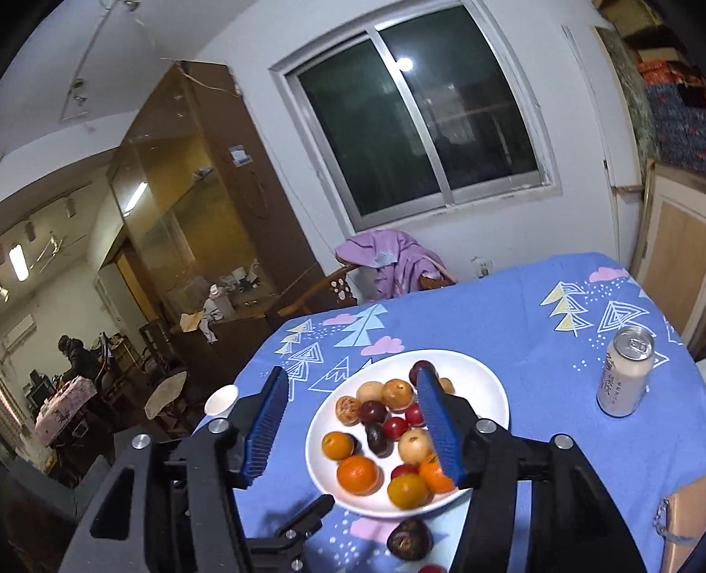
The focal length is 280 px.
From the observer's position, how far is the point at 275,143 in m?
1.368

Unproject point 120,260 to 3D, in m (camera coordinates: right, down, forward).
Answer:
(-3.544, -0.462, 3.176)

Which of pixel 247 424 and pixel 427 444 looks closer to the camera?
pixel 247 424

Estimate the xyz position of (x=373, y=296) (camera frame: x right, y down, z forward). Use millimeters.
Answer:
(116, 53, 1553)

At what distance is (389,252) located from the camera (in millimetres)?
1142

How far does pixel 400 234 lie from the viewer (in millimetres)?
1136

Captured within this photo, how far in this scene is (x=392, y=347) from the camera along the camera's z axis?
497 millimetres

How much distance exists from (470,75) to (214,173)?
4.316 feet

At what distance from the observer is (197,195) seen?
4.025 feet

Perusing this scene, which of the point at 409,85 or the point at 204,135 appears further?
the point at 409,85

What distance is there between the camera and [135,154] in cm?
120.7

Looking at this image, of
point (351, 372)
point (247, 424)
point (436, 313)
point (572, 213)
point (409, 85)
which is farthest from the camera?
point (409, 85)

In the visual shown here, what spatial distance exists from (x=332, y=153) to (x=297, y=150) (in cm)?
20.2

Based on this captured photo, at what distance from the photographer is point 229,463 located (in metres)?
0.065

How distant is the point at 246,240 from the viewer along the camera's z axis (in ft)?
4.029

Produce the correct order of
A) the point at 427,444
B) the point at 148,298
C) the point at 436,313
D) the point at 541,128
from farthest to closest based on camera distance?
the point at 148,298
the point at 541,128
the point at 436,313
the point at 427,444

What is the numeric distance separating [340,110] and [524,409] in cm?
156.7

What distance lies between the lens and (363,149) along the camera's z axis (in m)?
1.402

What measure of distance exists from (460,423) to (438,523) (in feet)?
0.731

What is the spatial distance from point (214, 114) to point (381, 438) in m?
1.486

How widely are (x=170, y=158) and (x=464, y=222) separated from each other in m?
1.575

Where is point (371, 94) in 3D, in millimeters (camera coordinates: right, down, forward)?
(94, -1021, 1224)
